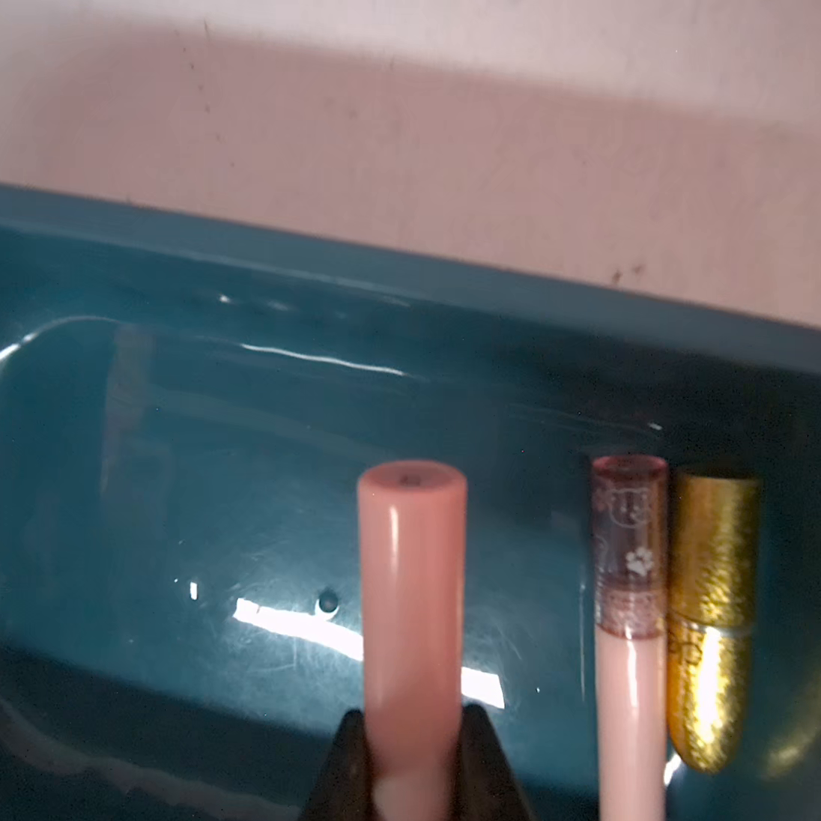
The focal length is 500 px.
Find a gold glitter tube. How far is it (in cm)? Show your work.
Location: (715, 623)
Edge pixels: (703, 772), (717, 477)
Size in pixels = √((717 − 703)² + (772 − 477)²) = 295 px
Physical size ≈ 7.3 cm
Distance = focal length × physical size / size in pixels = 500 × 7.3 / 295 = 12.4 cm
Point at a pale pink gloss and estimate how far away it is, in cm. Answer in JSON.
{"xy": [632, 683], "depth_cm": 13.2}
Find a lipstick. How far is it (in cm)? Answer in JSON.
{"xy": [411, 593], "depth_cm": 7.8}
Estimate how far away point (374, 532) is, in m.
0.078
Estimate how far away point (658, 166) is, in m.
0.126
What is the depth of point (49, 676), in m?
0.163
